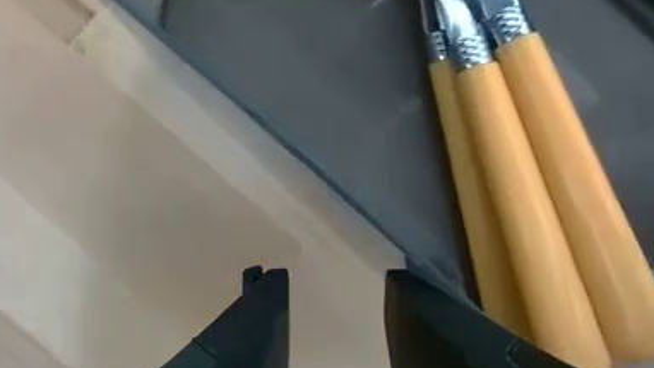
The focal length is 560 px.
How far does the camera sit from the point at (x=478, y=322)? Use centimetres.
approx. 8 cm

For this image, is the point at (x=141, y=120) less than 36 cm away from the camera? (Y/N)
Y

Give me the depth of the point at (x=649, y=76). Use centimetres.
approx. 19 cm

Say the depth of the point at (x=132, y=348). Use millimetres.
approx. 163 mm

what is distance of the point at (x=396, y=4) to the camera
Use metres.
approx. 0.18 m

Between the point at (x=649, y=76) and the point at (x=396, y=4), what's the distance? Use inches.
approx. 3 in

